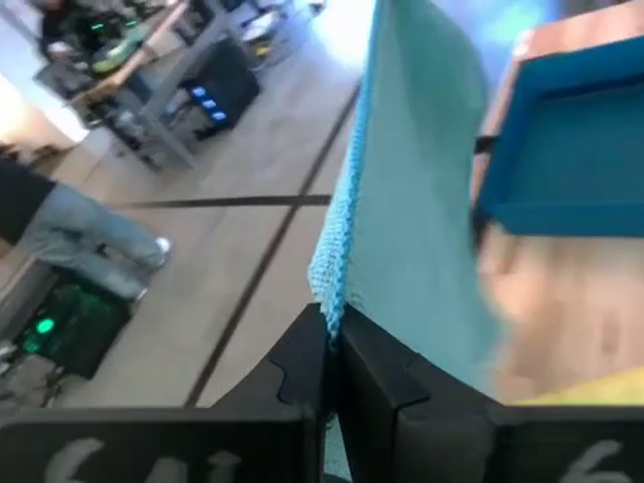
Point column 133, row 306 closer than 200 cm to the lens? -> No.
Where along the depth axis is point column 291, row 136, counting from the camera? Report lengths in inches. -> 112.8
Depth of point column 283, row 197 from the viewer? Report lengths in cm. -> 246.5
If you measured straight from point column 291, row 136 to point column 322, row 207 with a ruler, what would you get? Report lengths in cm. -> 85.4
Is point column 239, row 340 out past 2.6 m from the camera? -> No.
